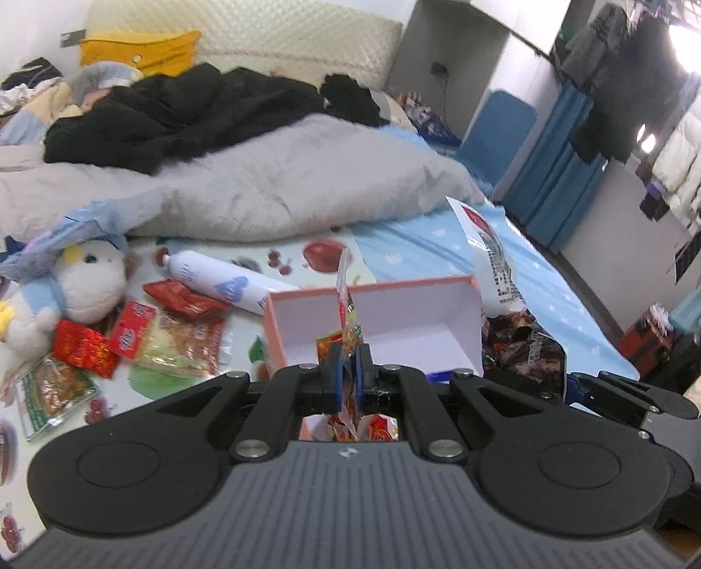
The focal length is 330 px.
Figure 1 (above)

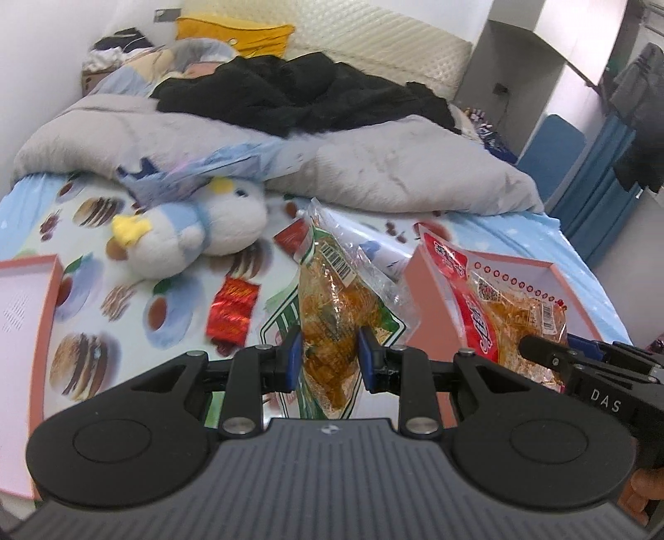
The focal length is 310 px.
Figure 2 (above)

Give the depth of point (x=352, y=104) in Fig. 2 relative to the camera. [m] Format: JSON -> {"value_m": 0.756}
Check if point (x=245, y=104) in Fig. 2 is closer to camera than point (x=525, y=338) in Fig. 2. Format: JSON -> {"value": false}
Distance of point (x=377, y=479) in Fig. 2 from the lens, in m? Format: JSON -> {"value_m": 0.045}
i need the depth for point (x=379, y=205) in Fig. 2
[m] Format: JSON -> {"value_m": 0.632}
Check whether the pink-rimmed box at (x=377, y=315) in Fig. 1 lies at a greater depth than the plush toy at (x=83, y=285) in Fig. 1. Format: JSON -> {"value": true}
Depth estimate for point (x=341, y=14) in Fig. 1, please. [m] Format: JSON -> {"value_m": 1.401}
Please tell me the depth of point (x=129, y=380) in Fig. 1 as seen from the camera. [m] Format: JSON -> {"value_m": 0.345}
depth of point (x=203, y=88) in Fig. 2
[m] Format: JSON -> {"value_m": 0.621}
